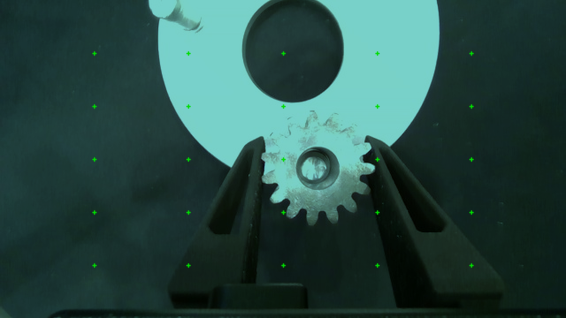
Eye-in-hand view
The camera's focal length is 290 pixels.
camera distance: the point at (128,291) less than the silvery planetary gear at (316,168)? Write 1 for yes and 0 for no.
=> 0
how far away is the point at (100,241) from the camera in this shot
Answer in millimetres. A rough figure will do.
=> about 187 millimeters
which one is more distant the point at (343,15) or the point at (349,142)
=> the point at (343,15)
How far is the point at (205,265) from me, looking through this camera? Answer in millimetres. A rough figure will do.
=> about 68 millimeters
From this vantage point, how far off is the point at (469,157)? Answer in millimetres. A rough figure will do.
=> about 151 millimeters
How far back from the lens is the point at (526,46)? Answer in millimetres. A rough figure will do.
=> about 137 millimeters
